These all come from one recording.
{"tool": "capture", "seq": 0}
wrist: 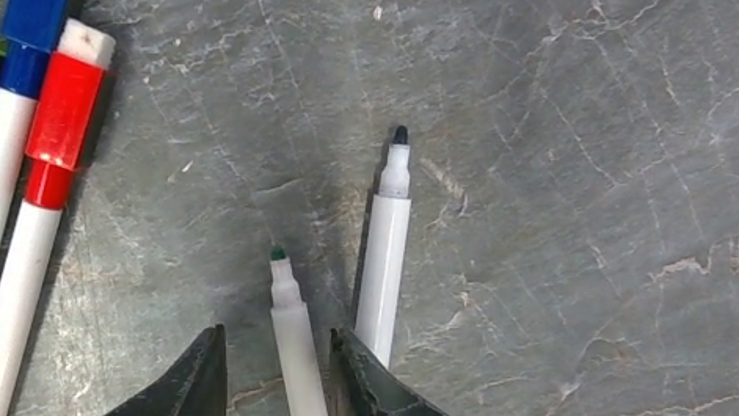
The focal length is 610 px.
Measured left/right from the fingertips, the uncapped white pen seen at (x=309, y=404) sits 0.3 inches to the right.
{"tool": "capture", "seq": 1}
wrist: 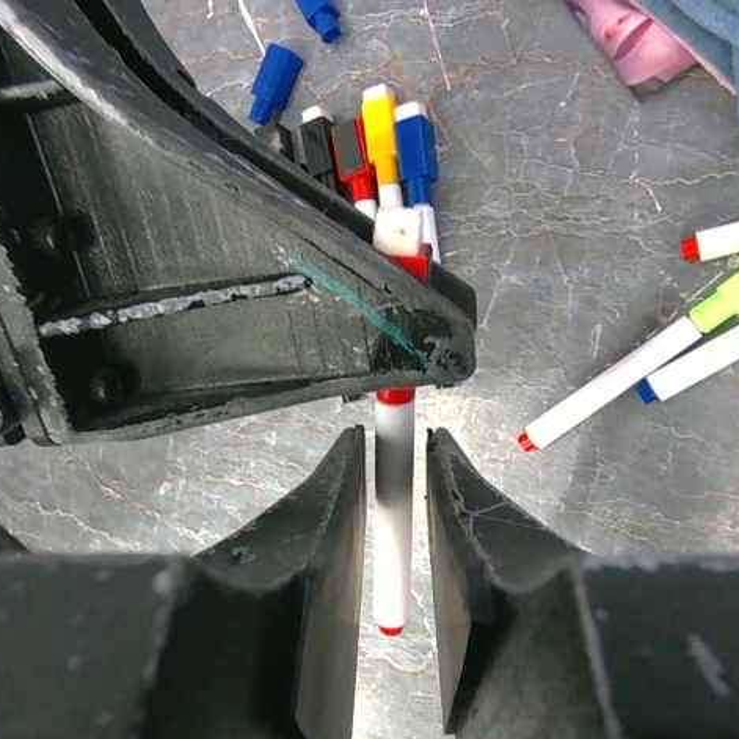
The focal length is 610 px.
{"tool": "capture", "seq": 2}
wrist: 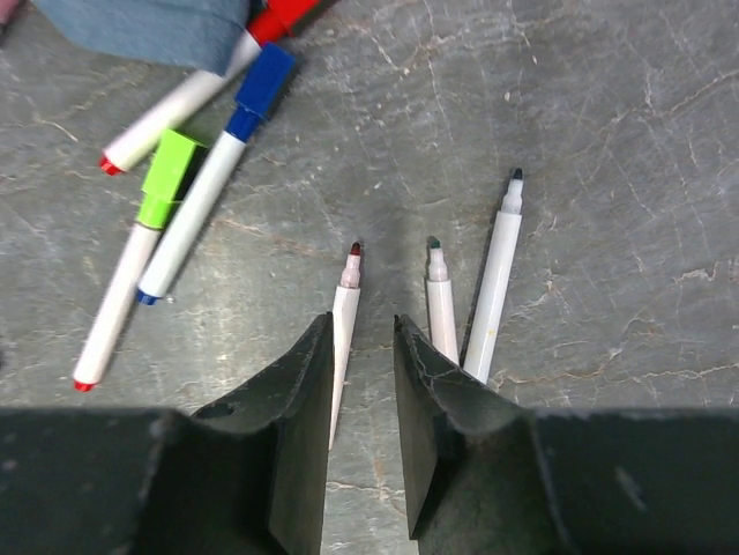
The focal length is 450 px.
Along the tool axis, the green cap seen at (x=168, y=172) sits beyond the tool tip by 1.8 inches.
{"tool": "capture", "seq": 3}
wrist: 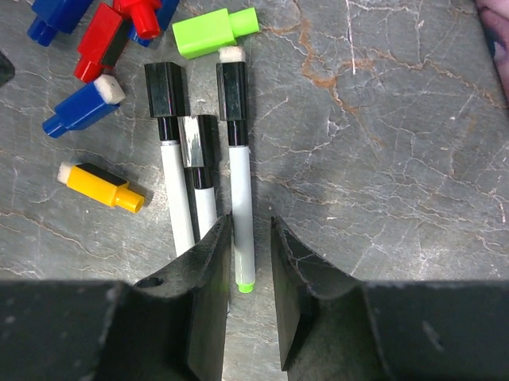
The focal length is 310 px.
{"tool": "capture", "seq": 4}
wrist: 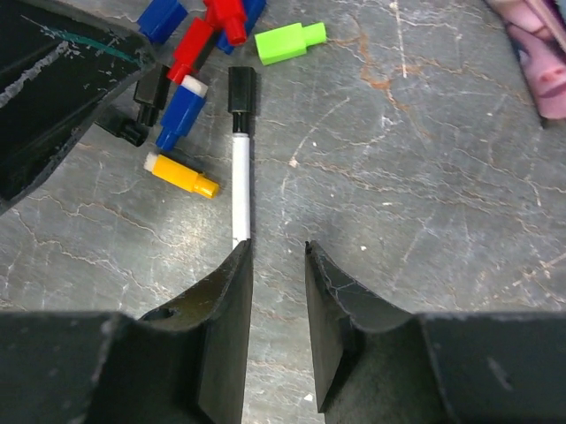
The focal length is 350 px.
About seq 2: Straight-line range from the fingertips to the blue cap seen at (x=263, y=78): 3.5 inches.
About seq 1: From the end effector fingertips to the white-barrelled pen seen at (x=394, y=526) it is 0.7 inches.
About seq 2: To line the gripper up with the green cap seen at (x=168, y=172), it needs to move 2.7 inches to the left.
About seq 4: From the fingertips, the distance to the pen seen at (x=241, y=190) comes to 1.9 inches.
